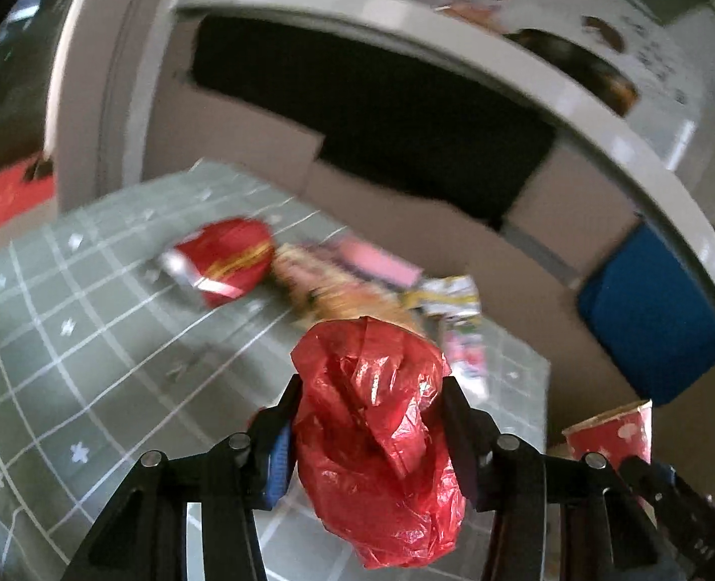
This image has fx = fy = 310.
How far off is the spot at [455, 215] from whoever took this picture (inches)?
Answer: 15.7 inches
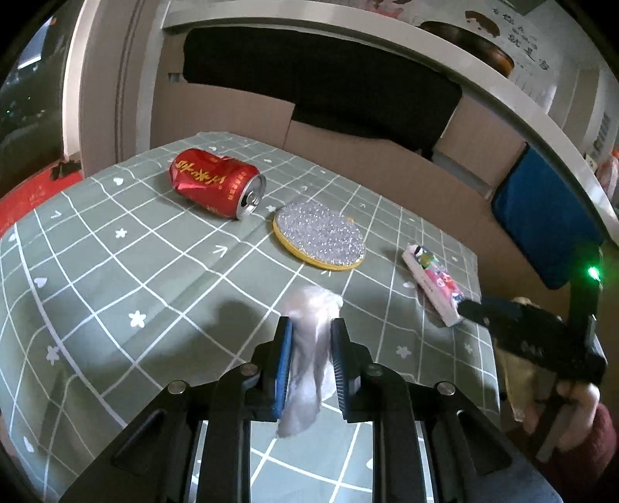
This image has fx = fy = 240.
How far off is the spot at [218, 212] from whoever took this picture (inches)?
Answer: 8.6 inches
